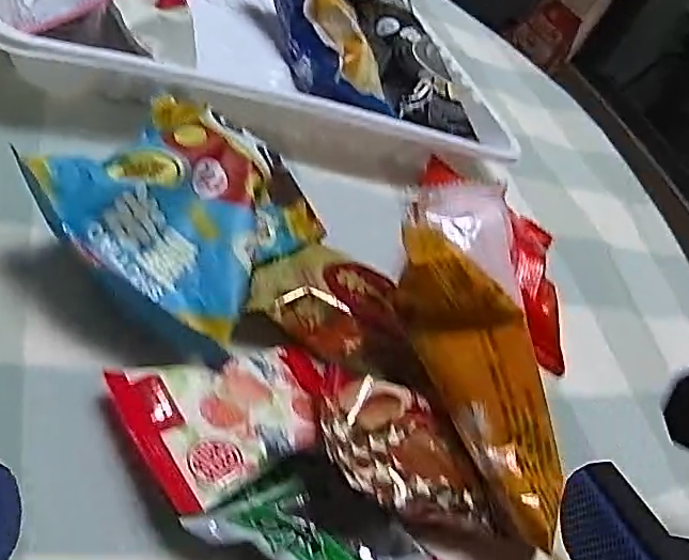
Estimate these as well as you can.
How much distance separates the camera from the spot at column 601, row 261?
374mm
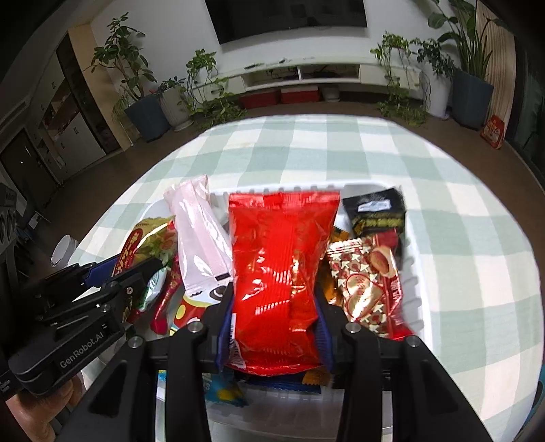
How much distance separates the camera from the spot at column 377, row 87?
1339mm
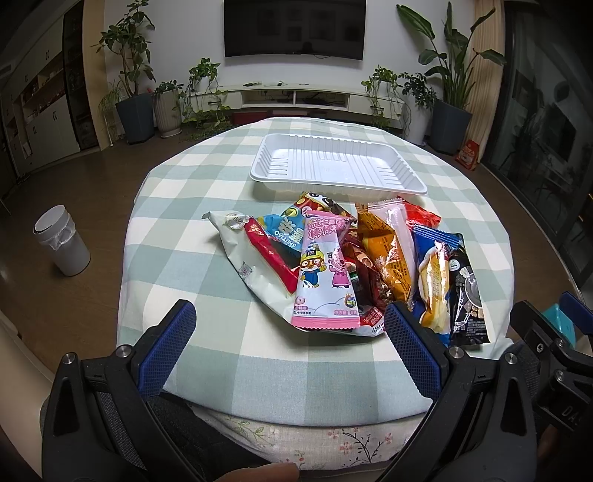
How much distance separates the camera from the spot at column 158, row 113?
1800mm
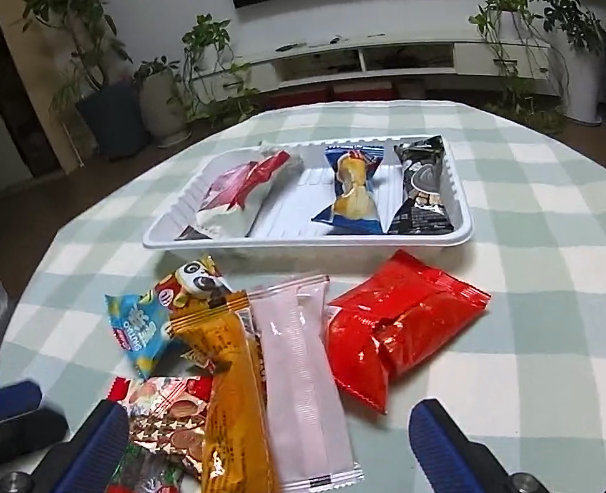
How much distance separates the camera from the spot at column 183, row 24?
2129mm
